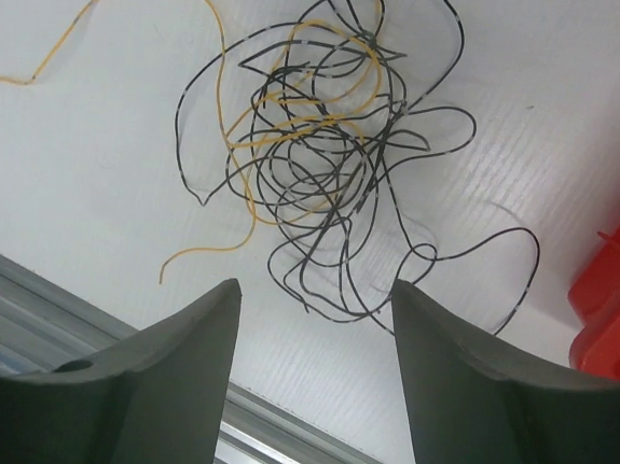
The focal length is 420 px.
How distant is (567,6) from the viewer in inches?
8.44

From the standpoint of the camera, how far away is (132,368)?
0.07 m

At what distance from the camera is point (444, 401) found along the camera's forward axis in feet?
0.28

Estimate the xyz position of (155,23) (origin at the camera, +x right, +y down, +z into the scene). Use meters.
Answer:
(-0.094, -0.128, 0.261)

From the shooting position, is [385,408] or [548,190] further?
[385,408]

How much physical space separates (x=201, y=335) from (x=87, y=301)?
11.09 inches

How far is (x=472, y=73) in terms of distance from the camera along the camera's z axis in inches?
9.11

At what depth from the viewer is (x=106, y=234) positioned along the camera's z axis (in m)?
0.31

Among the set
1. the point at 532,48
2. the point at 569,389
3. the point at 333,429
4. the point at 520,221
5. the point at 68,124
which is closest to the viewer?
the point at 569,389

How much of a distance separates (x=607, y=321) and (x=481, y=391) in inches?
5.73

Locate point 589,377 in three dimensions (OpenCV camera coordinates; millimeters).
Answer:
(47, 24, 68)

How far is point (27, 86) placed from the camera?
0.29m

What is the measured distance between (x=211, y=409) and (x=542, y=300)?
223 mm

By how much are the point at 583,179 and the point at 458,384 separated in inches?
8.17

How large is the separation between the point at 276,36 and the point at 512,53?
13.2 cm

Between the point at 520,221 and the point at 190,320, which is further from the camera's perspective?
the point at 520,221

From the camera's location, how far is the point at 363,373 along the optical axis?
0.970 ft

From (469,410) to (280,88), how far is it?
8.77 inches

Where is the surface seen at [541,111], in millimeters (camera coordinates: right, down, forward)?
(127, -66, 228)

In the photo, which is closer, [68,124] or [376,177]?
[376,177]

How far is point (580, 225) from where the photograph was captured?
238mm

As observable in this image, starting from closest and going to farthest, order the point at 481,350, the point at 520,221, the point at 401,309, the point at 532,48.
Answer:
the point at 481,350 < the point at 401,309 < the point at 532,48 < the point at 520,221

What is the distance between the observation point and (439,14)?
0.747 ft
